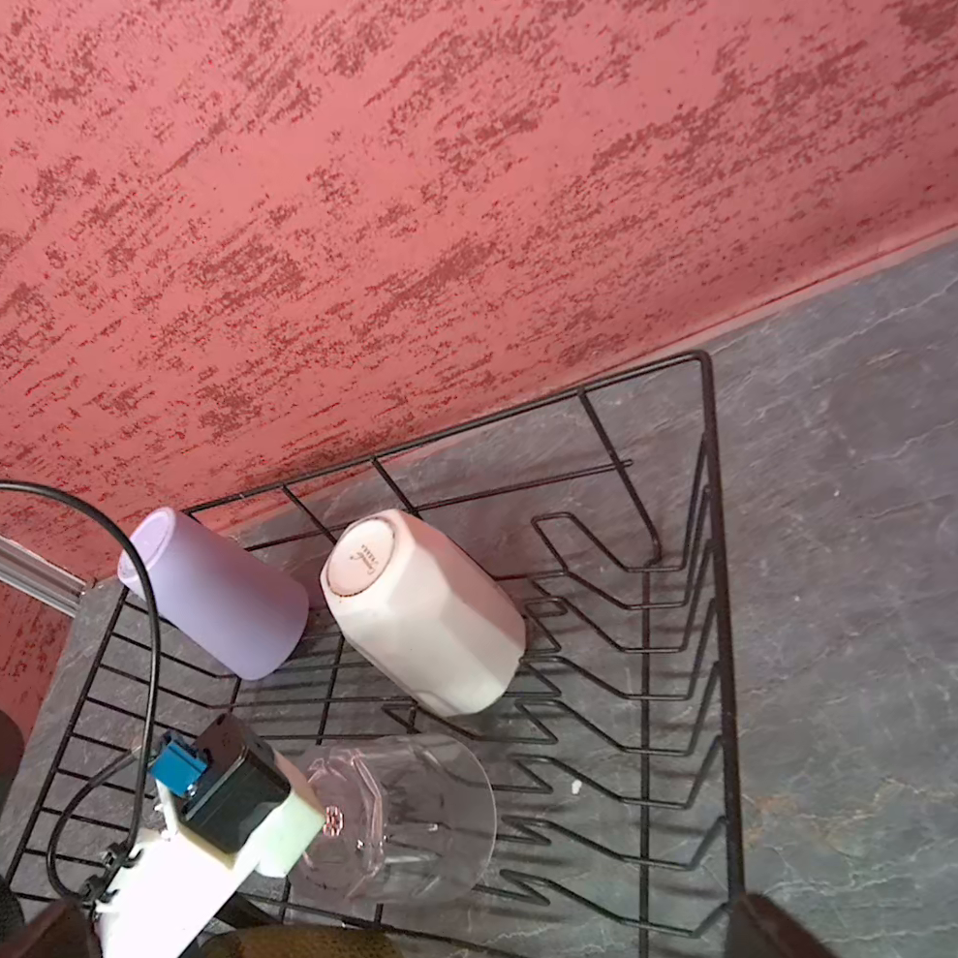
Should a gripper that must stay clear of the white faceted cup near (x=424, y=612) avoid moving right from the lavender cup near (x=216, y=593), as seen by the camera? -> yes
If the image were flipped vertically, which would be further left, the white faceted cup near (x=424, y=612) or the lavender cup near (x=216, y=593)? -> the lavender cup
